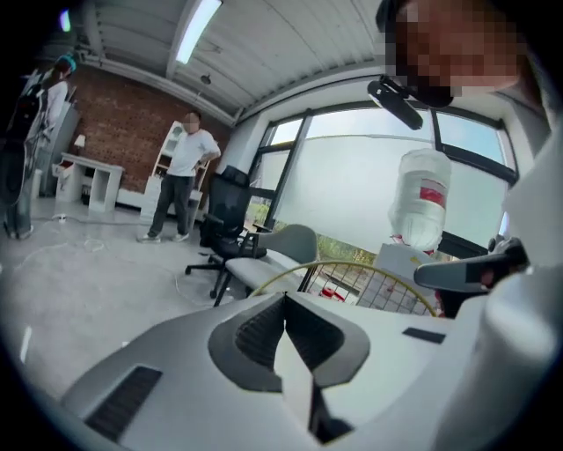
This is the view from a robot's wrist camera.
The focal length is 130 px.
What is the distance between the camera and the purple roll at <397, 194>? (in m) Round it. not in this picture
